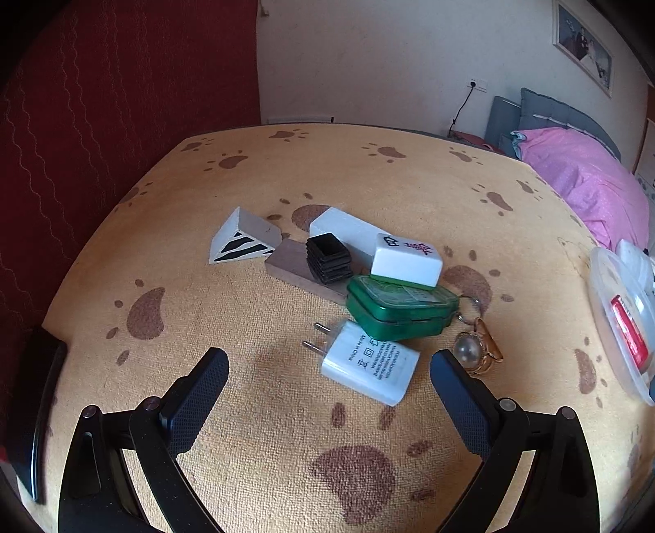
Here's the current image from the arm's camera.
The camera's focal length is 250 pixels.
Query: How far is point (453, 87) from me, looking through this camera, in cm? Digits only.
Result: 111.3
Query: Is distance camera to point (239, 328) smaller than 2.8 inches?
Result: nope
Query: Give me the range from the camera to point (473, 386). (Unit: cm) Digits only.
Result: 7.6
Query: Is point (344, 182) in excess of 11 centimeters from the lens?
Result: yep
